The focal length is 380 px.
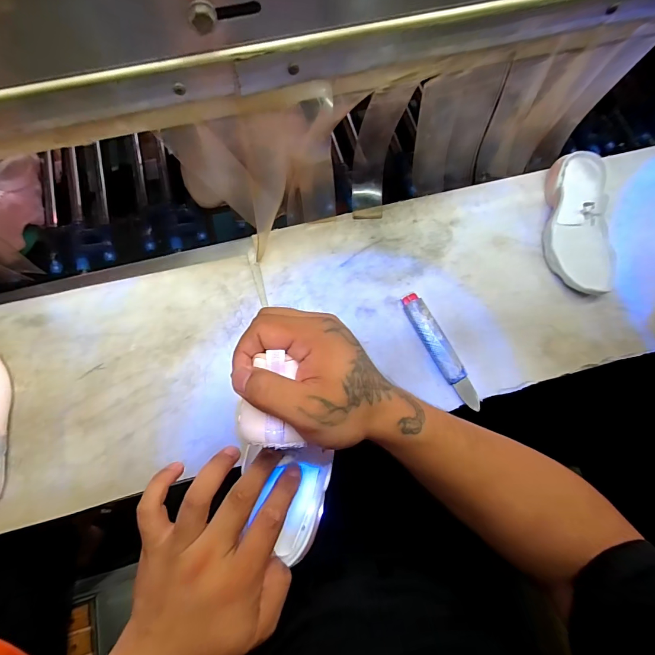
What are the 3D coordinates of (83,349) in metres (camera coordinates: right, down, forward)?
(-0.304, 0.028, 0.467)

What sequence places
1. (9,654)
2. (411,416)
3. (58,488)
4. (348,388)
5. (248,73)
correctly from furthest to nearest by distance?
(9,654) → (58,488) → (248,73) → (411,416) → (348,388)

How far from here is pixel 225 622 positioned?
0.846 feet

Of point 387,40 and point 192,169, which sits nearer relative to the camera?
point 387,40

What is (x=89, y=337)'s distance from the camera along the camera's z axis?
1.535 ft

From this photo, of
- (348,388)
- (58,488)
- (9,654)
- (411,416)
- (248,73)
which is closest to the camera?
(348,388)

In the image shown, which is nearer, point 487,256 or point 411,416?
point 411,416

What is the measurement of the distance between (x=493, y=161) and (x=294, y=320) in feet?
1.484

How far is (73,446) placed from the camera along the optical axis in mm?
435

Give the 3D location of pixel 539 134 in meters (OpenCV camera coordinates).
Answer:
(0.283, -0.257, 0.500)

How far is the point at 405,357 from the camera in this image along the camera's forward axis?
474 mm

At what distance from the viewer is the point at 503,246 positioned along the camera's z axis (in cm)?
52.5

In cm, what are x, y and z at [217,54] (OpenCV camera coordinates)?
(-8.8, -21.8, 30.1)

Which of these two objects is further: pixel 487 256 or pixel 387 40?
pixel 487 256

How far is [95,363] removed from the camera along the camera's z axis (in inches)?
18.31

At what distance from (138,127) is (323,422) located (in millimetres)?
319

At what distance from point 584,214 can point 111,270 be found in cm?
65.0

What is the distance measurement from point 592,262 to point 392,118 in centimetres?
32.1

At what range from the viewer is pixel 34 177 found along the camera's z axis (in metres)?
0.579

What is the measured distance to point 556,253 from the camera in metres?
0.504

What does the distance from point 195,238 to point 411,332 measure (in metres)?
0.354

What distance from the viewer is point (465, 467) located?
0.938ft

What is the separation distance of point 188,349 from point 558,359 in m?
0.470
